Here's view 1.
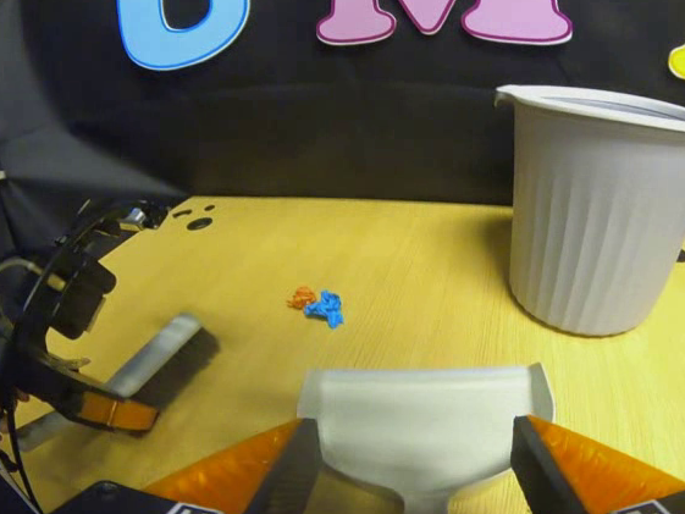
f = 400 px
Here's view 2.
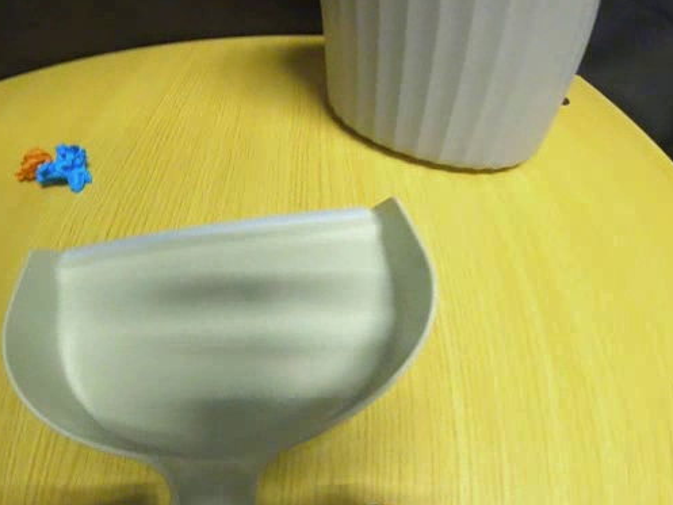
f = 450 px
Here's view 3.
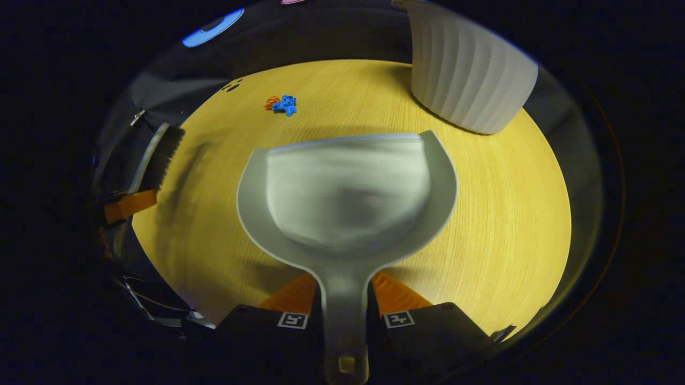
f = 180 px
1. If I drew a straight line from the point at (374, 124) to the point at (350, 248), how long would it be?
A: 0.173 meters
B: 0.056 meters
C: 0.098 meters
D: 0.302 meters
A: 0.173 meters
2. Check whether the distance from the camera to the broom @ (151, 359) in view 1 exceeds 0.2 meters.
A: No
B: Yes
B: Yes
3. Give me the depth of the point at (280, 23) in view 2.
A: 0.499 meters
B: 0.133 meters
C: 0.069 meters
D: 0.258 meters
A: 0.499 meters
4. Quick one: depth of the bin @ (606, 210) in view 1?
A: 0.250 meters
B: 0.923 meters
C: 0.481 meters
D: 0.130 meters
A: 0.250 meters
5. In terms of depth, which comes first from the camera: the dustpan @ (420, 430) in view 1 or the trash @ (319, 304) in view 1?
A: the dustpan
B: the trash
A: the dustpan
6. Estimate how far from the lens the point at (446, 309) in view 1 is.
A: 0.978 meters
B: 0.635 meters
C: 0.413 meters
C: 0.413 meters
